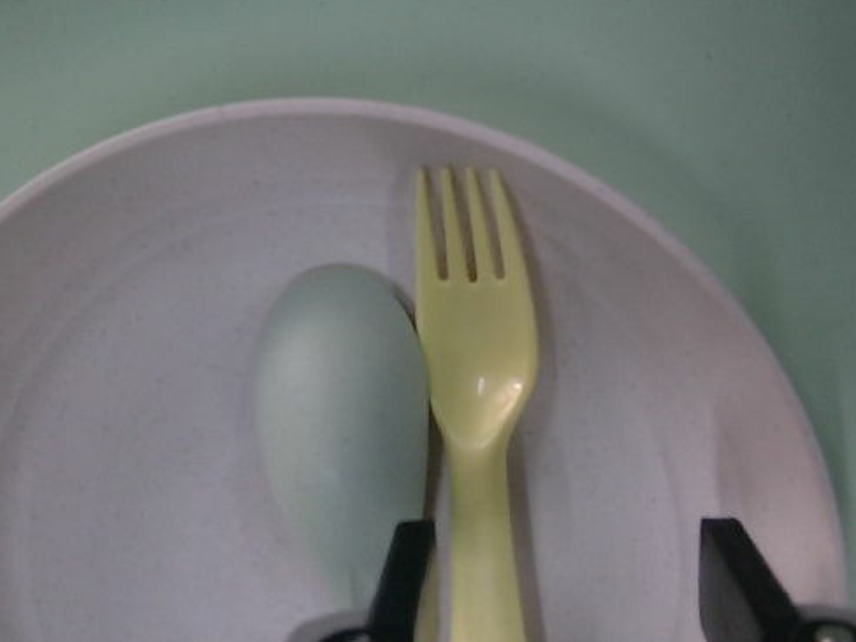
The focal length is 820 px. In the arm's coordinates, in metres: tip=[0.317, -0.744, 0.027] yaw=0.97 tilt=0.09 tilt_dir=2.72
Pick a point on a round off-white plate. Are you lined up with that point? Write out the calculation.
Round off-white plate: at (116, 430)
Spot straight below the gripper: (563, 536)
Gap right in the image ≈ -0.095 m
Gap up in the image ≈ 0.026 m
Image right, in the arm's axes = (cos(yaw), sin(yaw)) = (cos(0.97), sin(0.97)) = (0.565, 0.825)
Image up, in the arm's axes = (-sin(yaw), cos(yaw)) = (-0.825, 0.565)
Move = gap right × image right + gap up × image up = -0.095 × (0.565, 0.825) + 0.026 × (-0.825, 0.565) = (-0.075, -0.064) m
New position = tip + move = (0.317, -0.744) + (-0.075, -0.064) = (0.242, -0.808) m
Length of the move = √((-0.075)² + (-0.064)²) = 0.099 m
Lined up (within 0.02 m)? 0.099 ≥ 0.02, so no
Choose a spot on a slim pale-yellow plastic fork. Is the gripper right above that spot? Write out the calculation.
Slim pale-yellow plastic fork: at (478, 375)
Spot straight below the gripper: (563, 536)
Gap right in the image ≈ -0.017 m
Gap up in the image ≈ 0.037 m
Image right, in the arm's axes = (cos(yaw), sin(yaw)) = (cos(0.97), sin(0.97)) = (0.565, 0.825)
Image up, in the arm's axes = (-sin(yaw), cos(yaw)) = (-0.825, 0.565)
Move = gap right × image right + gap up × image up = -0.017 × (0.565, 0.825) + 0.037 × (-0.825, 0.565) = (-0.040, 0.007) m
New position = tip + move = (0.317, -0.744) + (-0.040, 0.007) = (0.277, -0.737) m
Length of the move = √((-0.040)² + 0.007²) = 0.041 m
Lined up (within 0.02 m)? 0.041 ≥ 0.02, so no
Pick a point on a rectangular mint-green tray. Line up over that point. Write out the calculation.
Rectangular mint-green tray: at (818, 111)
Spot straight below the gripper: (563, 536)
Gap right in the image ≈ 0.056 m
Gap up in the image ≈ 0.090 m
Image right, in the arm's axes = (cos(yaw), sin(yaw)) = (cos(0.97), sin(0.97)) = (0.565, 0.825)
Image up, in the arm's axes = (-sin(yaw), cos(yaw)) = (-0.825, 0.565)
Move = gap right × image right + gap up × image up = 0.056 × (0.565, 0.825) + 0.090 × (-0.825, 0.565) = (-0.043, 0.097) m
New position = tip + move = (0.317, -0.744) + (-0.043, 0.097) = (0.274, -0.647) m
Length of the move = √((-0.043)² + 0.097²) = 0.106 m
Already lined up (within 0.02 m)? 0.106 ≥ 0.02, so no
